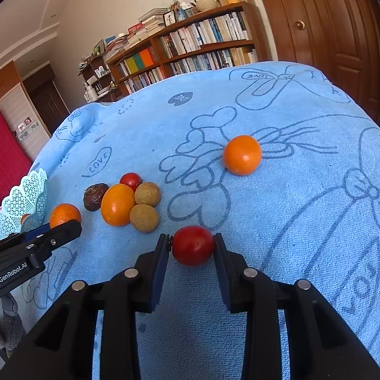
Camera-wise, pixel (80, 180) or pixel (311, 206), which is closer? Format: JSON
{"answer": "pixel (311, 206)"}
How far from the camera would you say the cherry tomato at (193, 245) is in m? No need to be exact. Format: JSON
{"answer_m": 0.11}
Which one is more distant from the lens: pixel (107, 179) or pixel (208, 237)? Format: JSON
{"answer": "pixel (107, 179)"}
I'd like the distance from the camera to pixel (329, 206). (in m) No need to be exact. Format: JSON
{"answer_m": 0.12}
I'd like to know the distance between pixel (329, 206) and the cherry tomato at (193, 245). (in m) No need to be exact. Format: JSON
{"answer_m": 0.12}
Estimate the distance between the camera and pixel (124, 339). (in m) No need to be exact. Format: JSON
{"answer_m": 0.04}
Is distance camera to pixel (338, 262) smaller than 0.04 metres? Format: JSON
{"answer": false}
